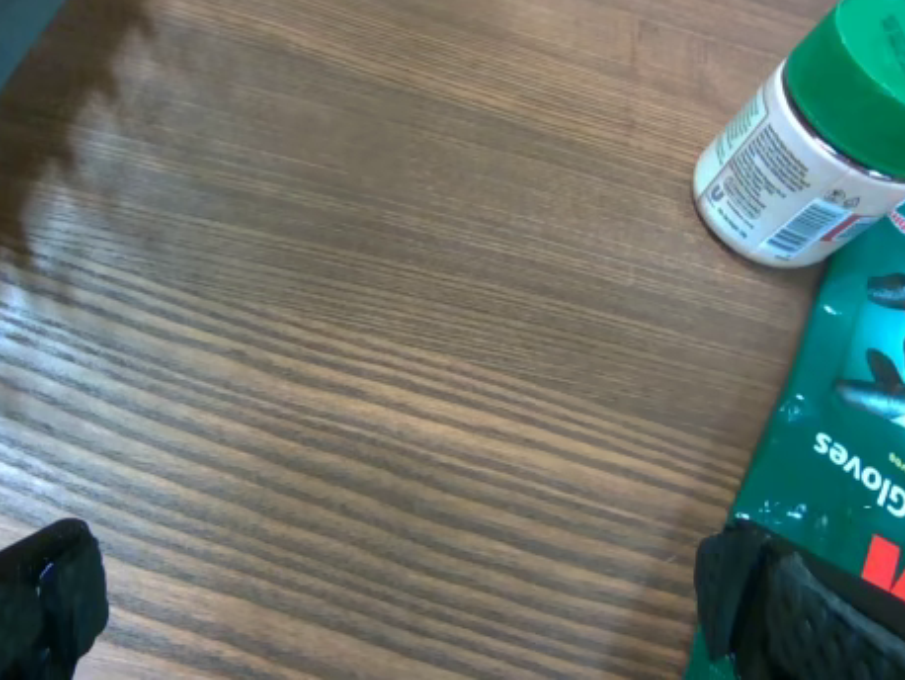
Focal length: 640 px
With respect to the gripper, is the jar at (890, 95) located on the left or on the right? right
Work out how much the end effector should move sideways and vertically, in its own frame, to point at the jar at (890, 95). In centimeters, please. 14.8 cm to the right, 5.0 cm up
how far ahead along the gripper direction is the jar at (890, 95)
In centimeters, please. 13.6 cm
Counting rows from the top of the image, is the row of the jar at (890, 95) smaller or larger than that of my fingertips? smaller
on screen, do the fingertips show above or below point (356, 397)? below
